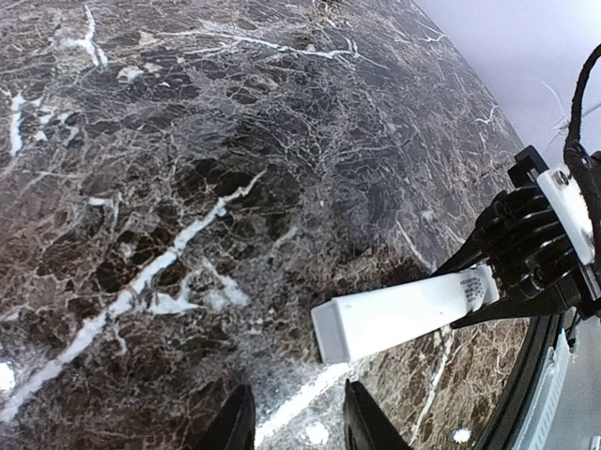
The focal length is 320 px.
How much is the distance from the surface at (167, 334) to the surface at (403, 351)? (Unit: cm)
Answer: 13.2
Is the surface at (524, 133) or is the surface at (167, 334) the farther one from the camera?
Answer: surface at (524, 133)
If I'm looking through this camera, how far away is the surface at (73, 102)? (Unit: cm)
Answer: 13.2
Q: distance between the surface at (73, 102) and the surface at (357, 388)? (Unit: cm)
Answer: 17.9
